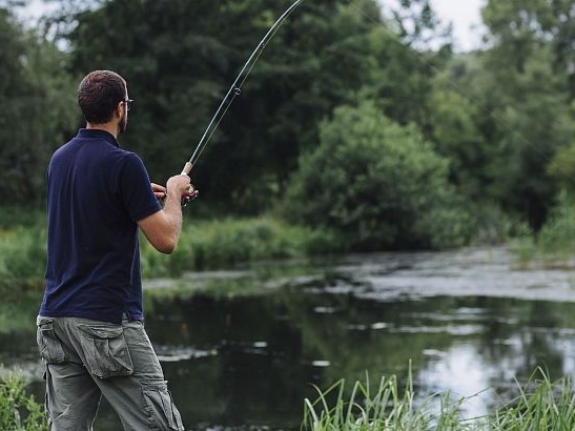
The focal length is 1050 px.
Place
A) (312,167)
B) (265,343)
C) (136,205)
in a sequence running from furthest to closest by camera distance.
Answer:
(312,167)
(265,343)
(136,205)

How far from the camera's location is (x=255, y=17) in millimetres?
42661

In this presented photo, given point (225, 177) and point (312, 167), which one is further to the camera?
point (225, 177)

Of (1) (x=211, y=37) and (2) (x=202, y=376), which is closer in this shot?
(2) (x=202, y=376)

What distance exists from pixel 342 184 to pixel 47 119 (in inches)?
401

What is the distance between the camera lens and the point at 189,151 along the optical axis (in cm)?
3751

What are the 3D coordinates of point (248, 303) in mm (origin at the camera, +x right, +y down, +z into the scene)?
(-662, 1494, 17862)

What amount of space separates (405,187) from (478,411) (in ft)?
87.3

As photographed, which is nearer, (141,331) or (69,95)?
(141,331)

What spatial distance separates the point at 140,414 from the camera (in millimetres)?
3912

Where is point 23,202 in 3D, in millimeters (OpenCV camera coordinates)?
(-8486, -423, 33780)

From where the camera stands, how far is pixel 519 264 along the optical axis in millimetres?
23747

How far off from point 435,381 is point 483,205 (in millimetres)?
38616

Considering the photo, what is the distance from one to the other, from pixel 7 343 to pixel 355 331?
4.47 m

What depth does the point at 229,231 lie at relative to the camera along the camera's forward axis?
30.3 m

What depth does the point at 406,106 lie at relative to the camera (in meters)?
50.1

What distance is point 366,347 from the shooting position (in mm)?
12419

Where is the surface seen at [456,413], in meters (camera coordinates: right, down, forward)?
(0.83, 0.97, 5.13)

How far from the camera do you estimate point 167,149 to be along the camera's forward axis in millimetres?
36734

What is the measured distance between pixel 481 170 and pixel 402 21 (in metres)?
8.76

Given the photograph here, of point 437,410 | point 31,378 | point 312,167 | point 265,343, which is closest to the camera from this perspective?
point 437,410

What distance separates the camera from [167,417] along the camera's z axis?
393 cm

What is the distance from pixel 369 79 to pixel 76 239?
148ft
